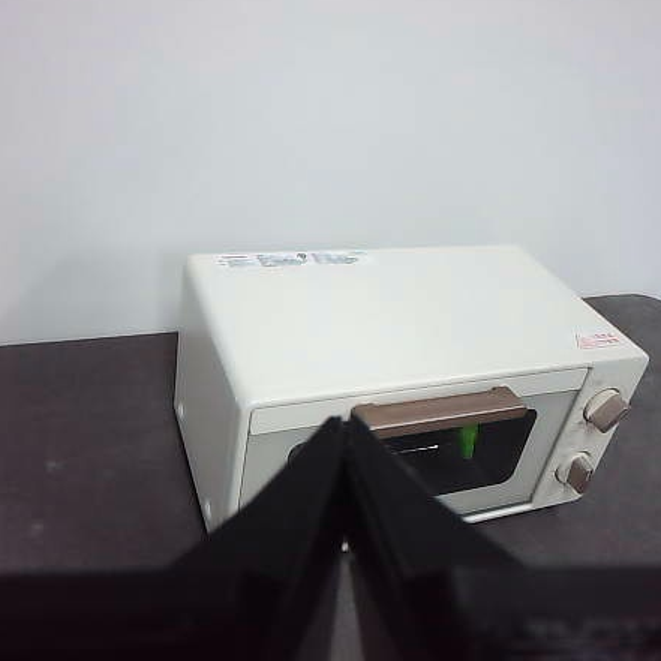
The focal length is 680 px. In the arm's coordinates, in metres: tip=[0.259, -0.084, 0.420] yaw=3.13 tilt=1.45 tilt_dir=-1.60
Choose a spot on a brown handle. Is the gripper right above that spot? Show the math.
Brown handle: pixel (448, 412)
Going straight down, the gripper lands: below the image
Error right in the image: about 0.109 m
Error up in the image: about 0.304 m
Image right, in the arm's axes = (cos(yaw), sin(yaw)) = (cos(3.13), sin(3.13)) = (-1.000, 0.012)
Image up, in the arm's axes = (-sin(yaw), cos(yaw)) = (-0.012, -1.000)
Move = error right * image right + error up * image up = 0.109 * (-1.000, 0.012) + 0.304 * (-0.012, -1.000) = (-0.113, -0.303) m
New position = tip + move = (0.259, -0.084) + (-0.113, -0.303) = (0.146, -0.387) m
Length of the move = sqrt((-0.113)^2 + (-0.303)^2) = 0.323 m
Lined up (within 0.02 m)? 0.323 >= 0.02, so no
